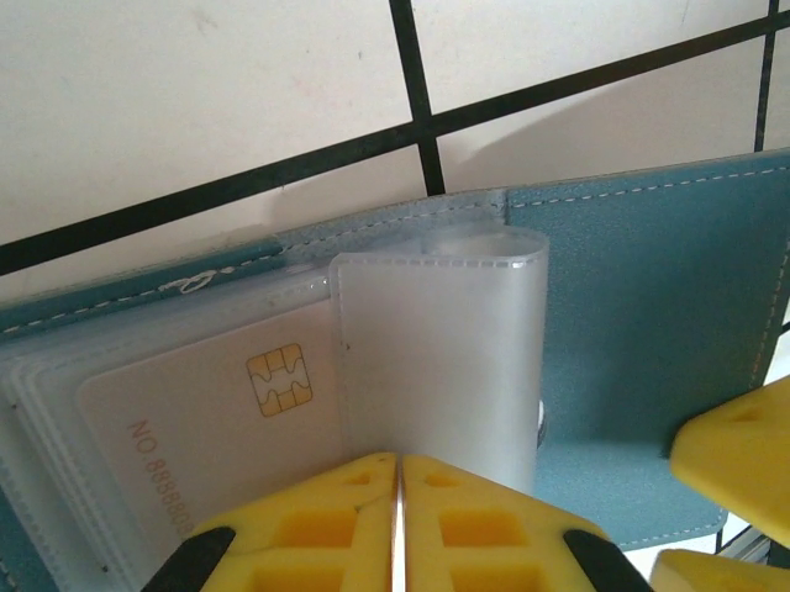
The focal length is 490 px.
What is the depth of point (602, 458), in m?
0.12
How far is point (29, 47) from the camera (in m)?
0.06
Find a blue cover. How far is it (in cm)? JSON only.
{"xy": [668, 286], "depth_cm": 9.9}
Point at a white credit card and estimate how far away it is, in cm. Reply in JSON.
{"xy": [224, 419], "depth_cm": 7.6}
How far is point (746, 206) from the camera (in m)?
0.09
